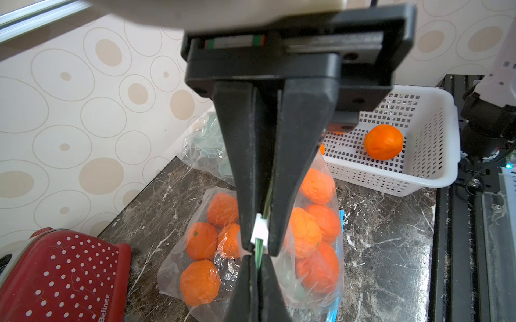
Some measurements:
1. What are the camera-frame x, y, z coordinates of the marble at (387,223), in cm? The axes are x right, y up, z backward.
(26.0, -11.6, -35.5)
